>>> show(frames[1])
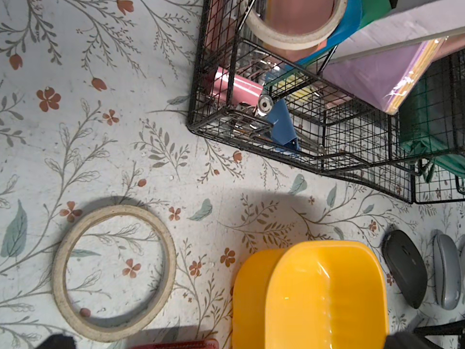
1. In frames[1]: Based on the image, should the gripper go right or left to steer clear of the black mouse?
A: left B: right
A
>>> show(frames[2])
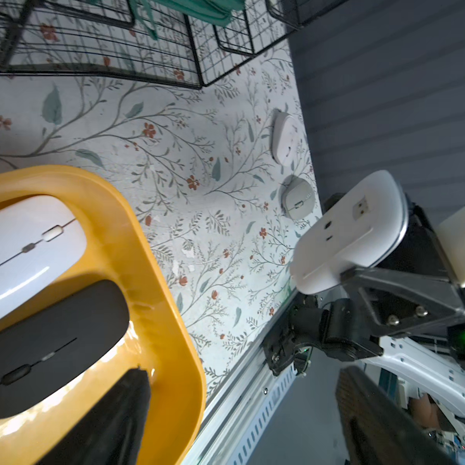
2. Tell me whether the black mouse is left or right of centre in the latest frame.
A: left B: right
A
